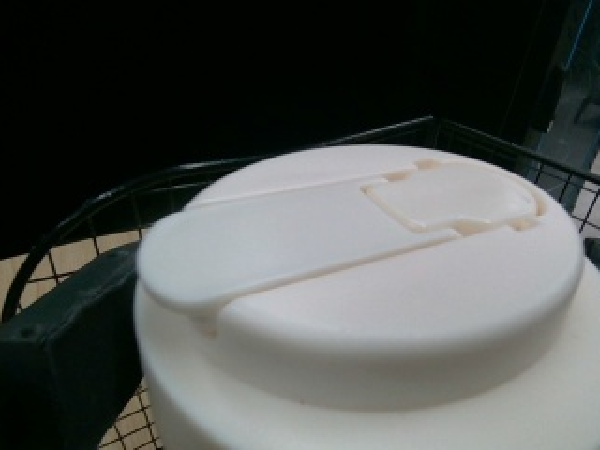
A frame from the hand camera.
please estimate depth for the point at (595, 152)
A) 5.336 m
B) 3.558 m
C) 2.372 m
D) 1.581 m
D

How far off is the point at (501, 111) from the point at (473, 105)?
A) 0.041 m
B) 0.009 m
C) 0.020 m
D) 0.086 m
D

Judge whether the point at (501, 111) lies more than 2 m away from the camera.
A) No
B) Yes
A

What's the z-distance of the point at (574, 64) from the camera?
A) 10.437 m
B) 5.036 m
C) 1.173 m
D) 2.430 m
C

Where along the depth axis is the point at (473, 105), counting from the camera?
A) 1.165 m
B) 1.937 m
A

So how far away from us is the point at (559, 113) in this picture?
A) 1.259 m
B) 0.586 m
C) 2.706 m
A

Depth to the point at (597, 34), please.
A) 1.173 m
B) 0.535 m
A

